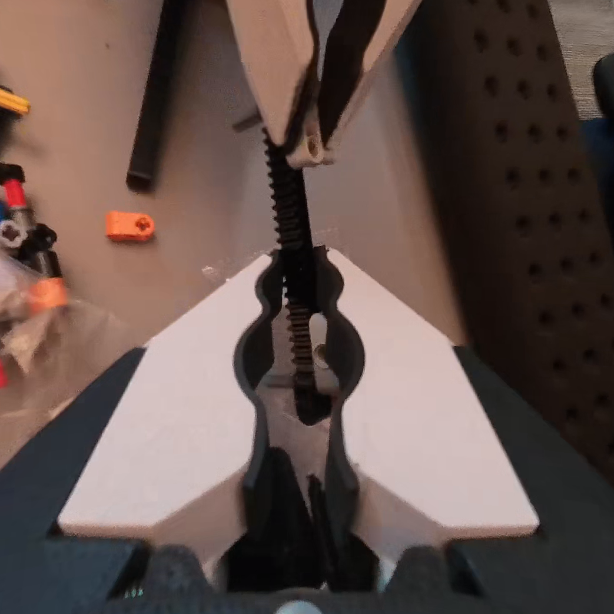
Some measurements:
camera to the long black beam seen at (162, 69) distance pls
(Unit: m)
0.169
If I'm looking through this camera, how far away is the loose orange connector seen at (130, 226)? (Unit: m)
0.157
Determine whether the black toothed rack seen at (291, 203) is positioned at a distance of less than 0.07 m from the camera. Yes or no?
no
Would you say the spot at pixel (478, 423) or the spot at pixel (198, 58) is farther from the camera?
spot at pixel (198, 58)
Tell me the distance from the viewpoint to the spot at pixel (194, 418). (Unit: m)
0.079
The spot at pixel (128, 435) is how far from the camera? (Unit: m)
0.075
